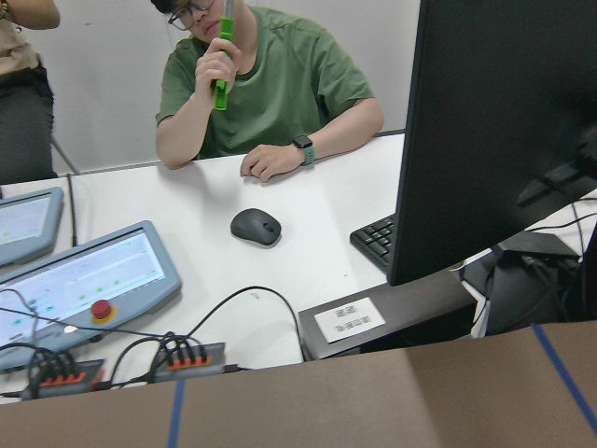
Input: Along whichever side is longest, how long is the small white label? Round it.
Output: Around 8 cm
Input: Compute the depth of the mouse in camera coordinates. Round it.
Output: Around 80 cm
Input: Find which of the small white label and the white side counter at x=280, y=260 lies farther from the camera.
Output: The white side counter
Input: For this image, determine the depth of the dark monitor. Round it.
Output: Around 42 cm
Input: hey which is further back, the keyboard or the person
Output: The person
